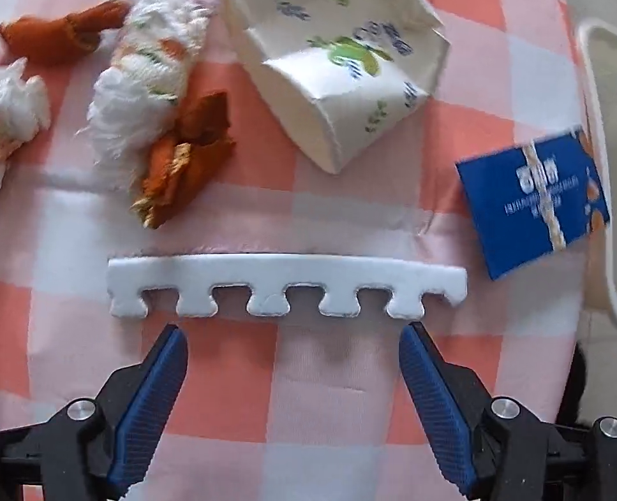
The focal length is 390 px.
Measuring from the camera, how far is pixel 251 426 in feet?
0.520

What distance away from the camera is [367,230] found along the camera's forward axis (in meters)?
0.168

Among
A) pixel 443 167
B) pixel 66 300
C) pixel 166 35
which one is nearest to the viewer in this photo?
pixel 166 35

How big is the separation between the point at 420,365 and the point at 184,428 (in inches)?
4.37

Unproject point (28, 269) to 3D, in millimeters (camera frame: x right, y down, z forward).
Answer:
(-126, 10, 144)

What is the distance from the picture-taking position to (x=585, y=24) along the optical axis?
7.58 inches

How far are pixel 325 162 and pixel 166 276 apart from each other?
0.077 metres

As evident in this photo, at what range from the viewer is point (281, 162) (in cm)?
16.2

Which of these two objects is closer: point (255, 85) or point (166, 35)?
point (166, 35)

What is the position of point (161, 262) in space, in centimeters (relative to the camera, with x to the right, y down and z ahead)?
(-5.9, 0.5, 15.0)

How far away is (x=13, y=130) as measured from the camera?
0.126 metres

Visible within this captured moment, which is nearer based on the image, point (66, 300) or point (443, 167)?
point (66, 300)

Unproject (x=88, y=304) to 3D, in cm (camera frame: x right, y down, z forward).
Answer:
(-9.4, 2.4, 14.9)

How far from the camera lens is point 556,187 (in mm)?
162

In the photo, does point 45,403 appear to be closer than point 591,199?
Yes

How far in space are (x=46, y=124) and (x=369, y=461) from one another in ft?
0.714

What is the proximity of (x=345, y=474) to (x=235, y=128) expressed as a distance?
16.6cm

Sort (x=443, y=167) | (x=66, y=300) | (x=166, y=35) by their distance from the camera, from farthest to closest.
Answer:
(x=443, y=167) > (x=66, y=300) > (x=166, y=35)

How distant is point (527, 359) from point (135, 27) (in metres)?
0.240

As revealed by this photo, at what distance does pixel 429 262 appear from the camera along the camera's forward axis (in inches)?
6.78

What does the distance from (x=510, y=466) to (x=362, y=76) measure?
0.438ft

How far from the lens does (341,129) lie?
13.5 cm

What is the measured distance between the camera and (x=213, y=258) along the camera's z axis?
0.152 metres
